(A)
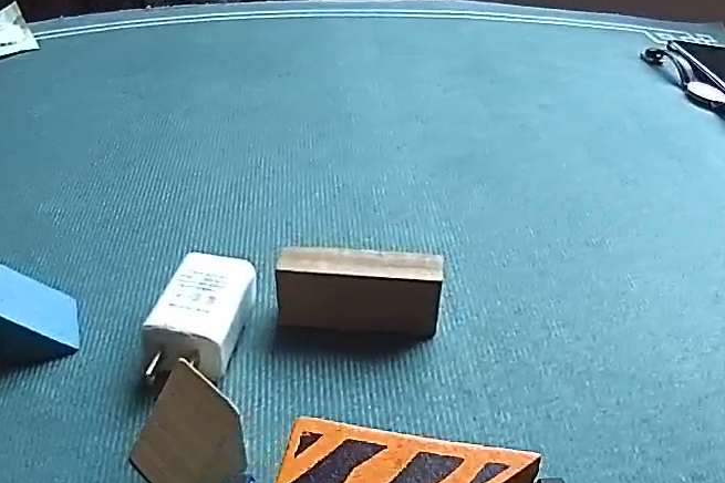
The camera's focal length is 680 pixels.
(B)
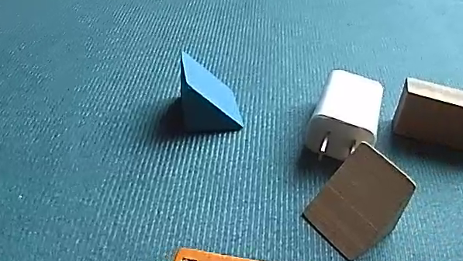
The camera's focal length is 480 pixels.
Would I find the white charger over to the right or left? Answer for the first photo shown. Left
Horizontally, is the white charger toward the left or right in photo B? Right
